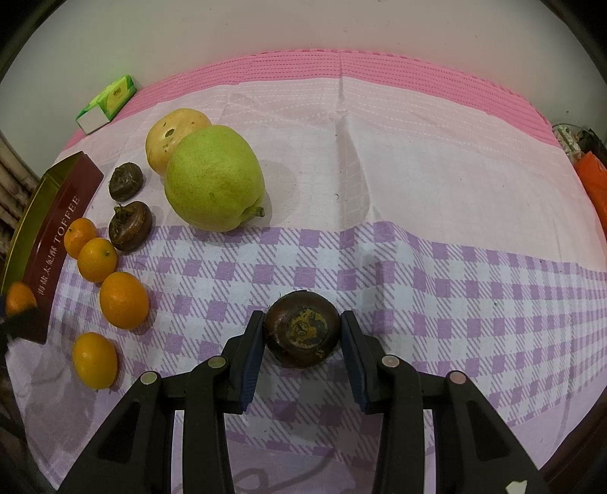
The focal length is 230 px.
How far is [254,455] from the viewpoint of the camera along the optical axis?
9.7 cm

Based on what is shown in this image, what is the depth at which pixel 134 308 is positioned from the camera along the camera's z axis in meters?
0.114

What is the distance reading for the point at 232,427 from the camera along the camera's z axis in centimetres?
10.5

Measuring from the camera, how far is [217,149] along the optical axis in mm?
108

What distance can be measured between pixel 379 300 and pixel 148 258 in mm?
164

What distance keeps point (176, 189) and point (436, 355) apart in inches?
6.84

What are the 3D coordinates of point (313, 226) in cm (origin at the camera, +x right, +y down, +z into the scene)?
(0.7, -2.1, 15.3)

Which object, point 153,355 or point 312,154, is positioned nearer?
point 153,355

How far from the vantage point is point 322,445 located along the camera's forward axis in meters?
0.098

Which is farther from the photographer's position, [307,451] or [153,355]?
[153,355]

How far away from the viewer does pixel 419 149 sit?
17.9 centimetres

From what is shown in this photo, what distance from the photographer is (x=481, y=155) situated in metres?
0.178

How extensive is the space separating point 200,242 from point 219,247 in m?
0.016

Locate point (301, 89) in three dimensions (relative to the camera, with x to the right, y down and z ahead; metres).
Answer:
(-0.001, -0.208, 0.233)

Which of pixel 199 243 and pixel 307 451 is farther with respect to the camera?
pixel 199 243

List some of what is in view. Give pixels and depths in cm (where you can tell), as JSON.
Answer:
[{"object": "green pear", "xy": [214, 178], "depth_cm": 10.8}, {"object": "dark brown water chestnut", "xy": [302, 330]}, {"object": "yellow fruit", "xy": [176, 131], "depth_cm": 14.8}, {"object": "green tissue pack", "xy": [108, 100]}]

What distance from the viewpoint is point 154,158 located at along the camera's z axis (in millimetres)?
148

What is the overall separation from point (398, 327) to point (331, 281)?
0.049 metres
